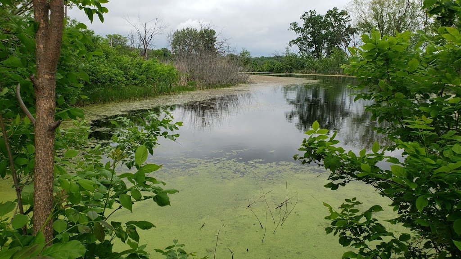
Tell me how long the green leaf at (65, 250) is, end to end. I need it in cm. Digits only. 10.0
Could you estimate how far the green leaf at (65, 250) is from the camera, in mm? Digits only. 734
